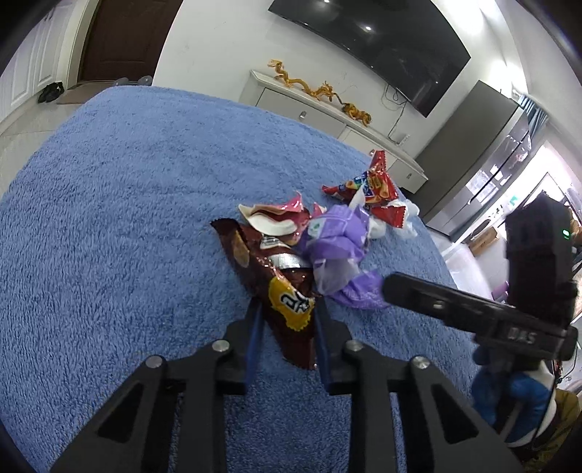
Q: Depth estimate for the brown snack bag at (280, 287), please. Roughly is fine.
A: 11 centimetres.
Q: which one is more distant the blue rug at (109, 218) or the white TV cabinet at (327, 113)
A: The white TV cabinet.
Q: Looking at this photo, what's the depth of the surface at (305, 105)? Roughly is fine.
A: 108 centimetres.
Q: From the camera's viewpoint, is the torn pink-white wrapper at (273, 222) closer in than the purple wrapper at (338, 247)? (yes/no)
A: No.
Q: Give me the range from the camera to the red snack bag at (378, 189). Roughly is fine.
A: 22 centimetres.
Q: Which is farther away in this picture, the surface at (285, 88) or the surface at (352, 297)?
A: The surface at (285, 88).
